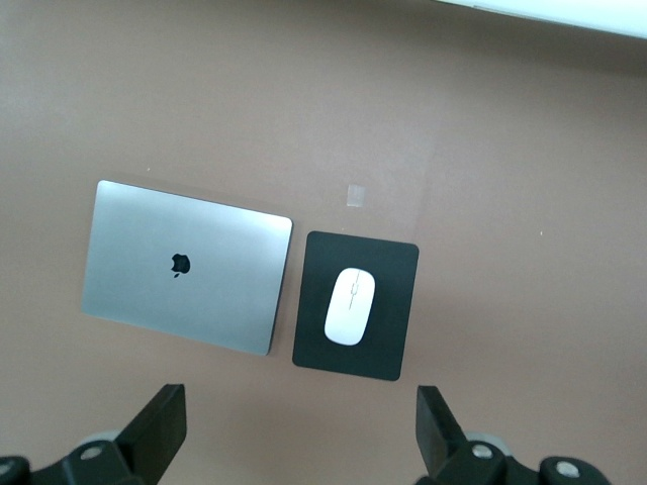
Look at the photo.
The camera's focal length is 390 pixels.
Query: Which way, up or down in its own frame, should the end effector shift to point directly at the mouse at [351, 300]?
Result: down
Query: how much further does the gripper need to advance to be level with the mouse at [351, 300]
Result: about 39.9 cm
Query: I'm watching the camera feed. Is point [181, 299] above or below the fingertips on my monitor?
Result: above
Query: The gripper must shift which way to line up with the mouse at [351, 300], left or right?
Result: right
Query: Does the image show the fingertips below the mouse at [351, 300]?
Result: yes
